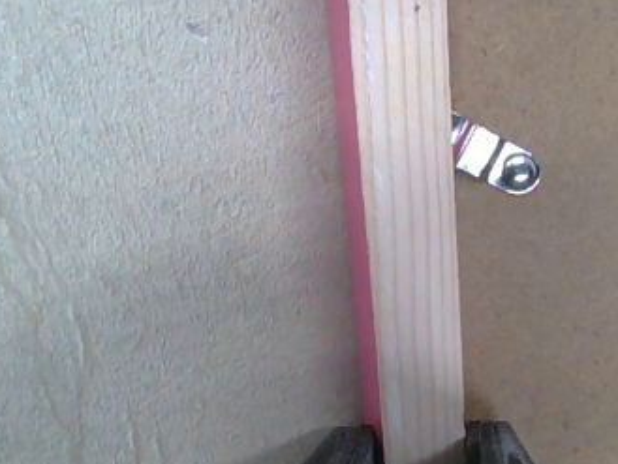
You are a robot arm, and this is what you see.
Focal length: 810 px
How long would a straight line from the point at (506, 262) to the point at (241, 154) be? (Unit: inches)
1.9 in

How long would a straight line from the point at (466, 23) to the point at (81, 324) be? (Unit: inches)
3.1 in

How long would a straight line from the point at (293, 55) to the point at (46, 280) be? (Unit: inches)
2.1 in

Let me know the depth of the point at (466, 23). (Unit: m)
0.126 m

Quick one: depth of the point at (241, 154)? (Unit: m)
0.137 m

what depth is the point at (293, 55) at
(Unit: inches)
5.3 in

